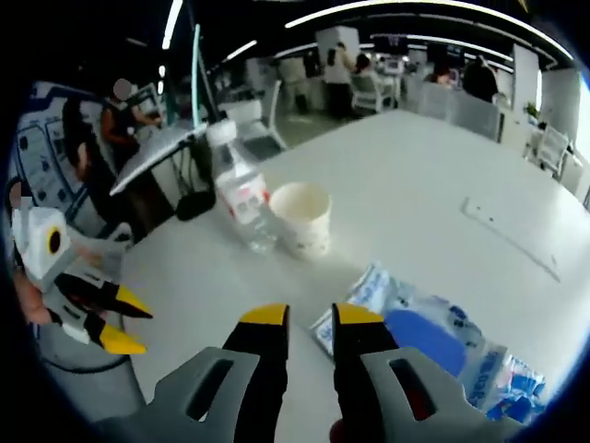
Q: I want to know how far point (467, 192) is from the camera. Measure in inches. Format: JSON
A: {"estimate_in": 11.3}
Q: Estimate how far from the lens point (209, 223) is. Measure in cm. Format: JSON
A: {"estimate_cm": 33.6}
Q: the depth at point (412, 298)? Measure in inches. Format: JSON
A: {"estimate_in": 6.9}
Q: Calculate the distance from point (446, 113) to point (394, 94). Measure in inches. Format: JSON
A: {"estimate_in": 90.4}
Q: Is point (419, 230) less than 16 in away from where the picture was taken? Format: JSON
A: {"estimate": true}
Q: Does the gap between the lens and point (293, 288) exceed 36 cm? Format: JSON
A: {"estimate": false}
